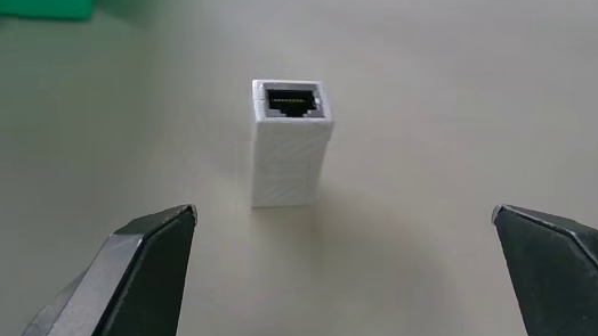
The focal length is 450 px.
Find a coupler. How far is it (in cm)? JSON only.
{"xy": [291, 142], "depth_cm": 11.9}
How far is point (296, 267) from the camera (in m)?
0.122
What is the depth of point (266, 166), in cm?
12.4
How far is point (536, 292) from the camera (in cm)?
8.6
